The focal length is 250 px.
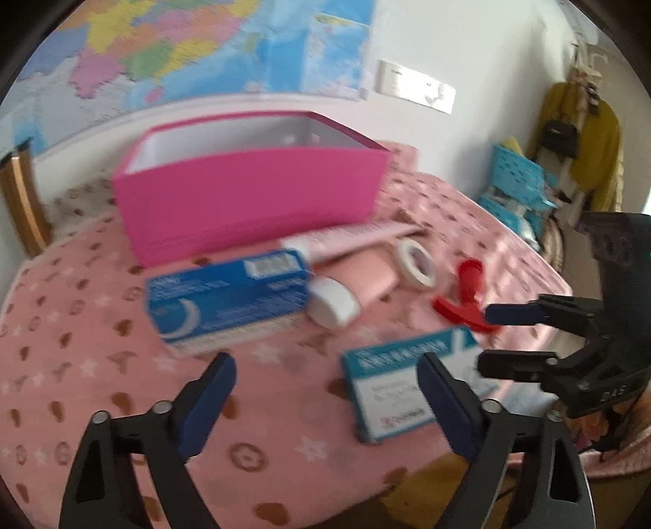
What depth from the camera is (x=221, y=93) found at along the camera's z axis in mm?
314

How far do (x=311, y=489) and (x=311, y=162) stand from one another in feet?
0.865

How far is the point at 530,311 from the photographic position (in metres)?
0.158

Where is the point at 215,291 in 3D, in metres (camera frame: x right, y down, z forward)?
(-0.065, 0.003, 0.137)

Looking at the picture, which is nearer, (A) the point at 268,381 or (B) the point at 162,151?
(A) the point at 268,381

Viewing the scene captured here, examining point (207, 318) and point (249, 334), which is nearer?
point (207, 318)

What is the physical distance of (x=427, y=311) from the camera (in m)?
0.225

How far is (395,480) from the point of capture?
118mm

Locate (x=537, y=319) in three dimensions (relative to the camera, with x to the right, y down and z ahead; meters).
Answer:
(0.179, 0.028, 0.155)

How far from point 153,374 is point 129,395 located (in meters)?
0.027

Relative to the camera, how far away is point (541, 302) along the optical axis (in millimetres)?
161

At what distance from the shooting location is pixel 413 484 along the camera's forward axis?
0.358 feet

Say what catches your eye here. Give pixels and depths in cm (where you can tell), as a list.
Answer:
- blue carton (228, 301): 14.7 cm
- tape roll (415, 265)
- white-capped pink bottle (350, 293): 19.1 cm
- open pink box (252, 195): 22.2 cm
- long pink tube (350, 240): 23.8 cm
- yellow coat (582, 134)

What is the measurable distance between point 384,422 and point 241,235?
217 mm

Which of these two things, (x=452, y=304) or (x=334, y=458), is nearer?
(x=334, y=458)

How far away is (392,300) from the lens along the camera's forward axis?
23.1 cm

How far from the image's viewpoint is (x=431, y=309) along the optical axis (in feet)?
0.745

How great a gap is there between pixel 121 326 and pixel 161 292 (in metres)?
0.093
